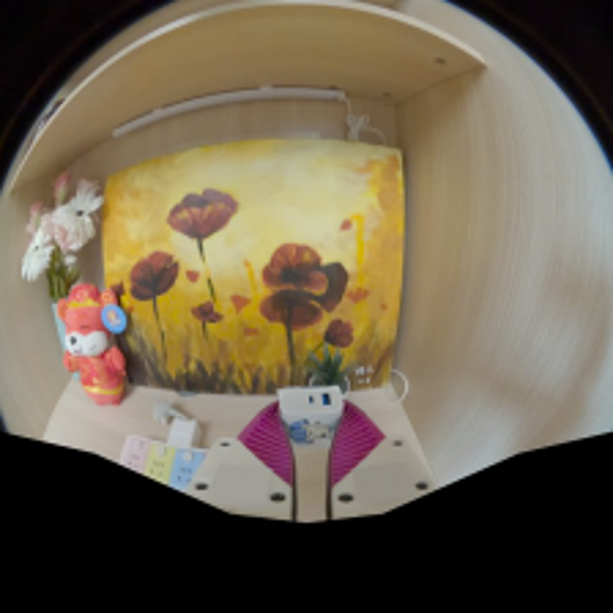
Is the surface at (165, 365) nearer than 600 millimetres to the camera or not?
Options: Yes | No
Yes
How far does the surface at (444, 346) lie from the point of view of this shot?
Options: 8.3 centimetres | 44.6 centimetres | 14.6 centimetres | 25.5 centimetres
25.5 centimetres
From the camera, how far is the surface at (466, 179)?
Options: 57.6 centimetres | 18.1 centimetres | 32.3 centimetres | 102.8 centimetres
18.1 centimetres
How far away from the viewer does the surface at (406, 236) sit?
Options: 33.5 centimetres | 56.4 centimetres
33.5 centimetres
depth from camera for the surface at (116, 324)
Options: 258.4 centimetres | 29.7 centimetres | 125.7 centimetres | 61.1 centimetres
29.7 centimetres
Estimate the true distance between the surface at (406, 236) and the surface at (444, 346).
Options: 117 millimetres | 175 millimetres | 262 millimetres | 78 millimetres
175 millimetres
